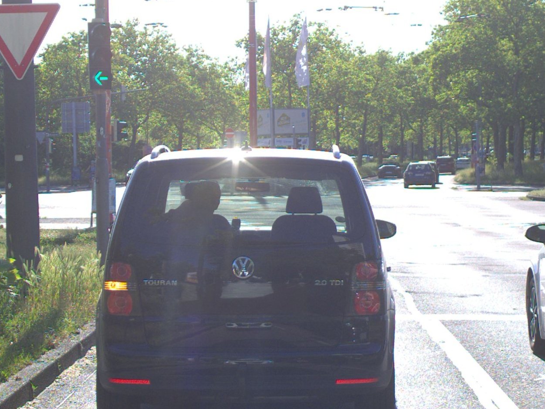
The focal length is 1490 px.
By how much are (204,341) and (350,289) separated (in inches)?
32.9

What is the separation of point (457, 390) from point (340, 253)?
254 centimetres

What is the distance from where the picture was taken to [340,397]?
801 centimetres

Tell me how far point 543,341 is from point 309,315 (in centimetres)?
477

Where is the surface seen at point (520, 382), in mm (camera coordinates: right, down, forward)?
(1752, 1247, 10517)

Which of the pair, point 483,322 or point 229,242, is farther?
point 483,322

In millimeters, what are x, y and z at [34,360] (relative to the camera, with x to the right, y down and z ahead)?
(-1687, 1103, 10612)

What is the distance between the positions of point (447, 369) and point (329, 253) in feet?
11.2

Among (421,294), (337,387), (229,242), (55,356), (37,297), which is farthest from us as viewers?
(421,294)

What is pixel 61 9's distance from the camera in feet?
47.7

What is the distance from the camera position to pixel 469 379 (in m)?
10.7

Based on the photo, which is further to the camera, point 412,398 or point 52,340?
point 52,340

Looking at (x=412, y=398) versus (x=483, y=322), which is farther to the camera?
(x=483, y=322)

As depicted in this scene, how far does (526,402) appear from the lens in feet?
31.4

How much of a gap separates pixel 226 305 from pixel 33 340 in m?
3.92

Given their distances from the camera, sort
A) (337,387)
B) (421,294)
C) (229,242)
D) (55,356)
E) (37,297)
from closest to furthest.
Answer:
(337,387) < (229,242) < (55,356) < (37,297) < (421,294)

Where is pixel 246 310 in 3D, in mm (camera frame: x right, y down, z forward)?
(-138, 569, 8032)

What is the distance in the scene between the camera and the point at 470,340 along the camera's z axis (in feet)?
42.8

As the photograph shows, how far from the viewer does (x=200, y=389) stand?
7.99 meters

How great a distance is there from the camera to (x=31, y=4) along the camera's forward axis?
47.6 feet

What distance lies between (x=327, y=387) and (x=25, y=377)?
2.63 meters

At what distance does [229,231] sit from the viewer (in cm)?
983

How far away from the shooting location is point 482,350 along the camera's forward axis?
12.4m
